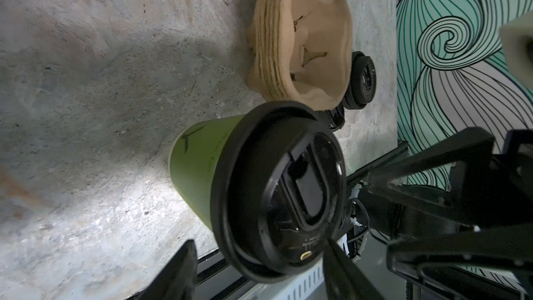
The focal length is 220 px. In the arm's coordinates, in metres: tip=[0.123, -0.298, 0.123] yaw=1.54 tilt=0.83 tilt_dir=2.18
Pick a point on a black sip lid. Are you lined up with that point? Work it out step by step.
Black sip lid: pixel (279, 183)
Where the gripper would land if it went straight down: (258, 251)
Offset right in the image ≈ 0.006 m
Offset up in the image ≈ 0.027 m
Image right, in the arm's axes = (cos(yaw), sin(yaw)) = (cos(1.54), sin(1.54)) = (0.031, 1.000)
Image up, in the arm's axes = (-sin(yaw), cos(yaw)) = (-1.000, 0.031)
Move = offset right * image right + offset up * image up = 0.006 * (0.031, 1.000) + 0.027 * (-1.000, 0.031) = (-0.027, 0.007) m
Target = tip + move = (0.123, -0.298) + (-0.027, 0.007) = (0.096, -0.291) m
Length of the move = sqrt((-0.027)^2 + 0.007^2) = 0.028 m
Lined up (within 0.02 m)? 0.028 >= 0.02, so no
